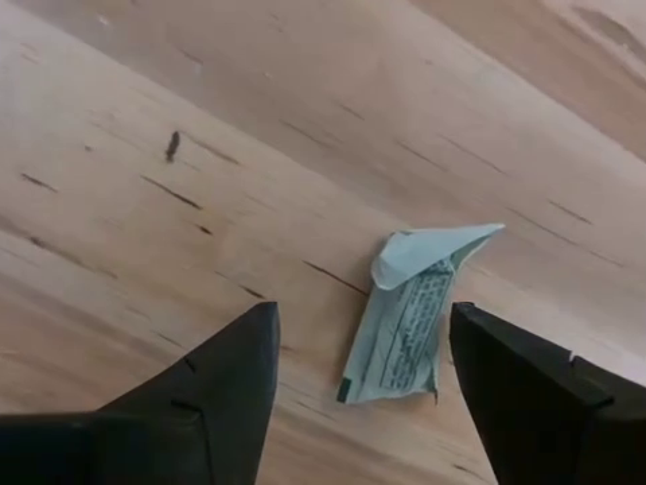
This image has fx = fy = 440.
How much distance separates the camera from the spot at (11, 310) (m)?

0.099 m

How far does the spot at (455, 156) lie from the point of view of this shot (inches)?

4.0 in

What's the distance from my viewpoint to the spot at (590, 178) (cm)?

10.5 cm

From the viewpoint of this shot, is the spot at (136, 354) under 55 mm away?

no

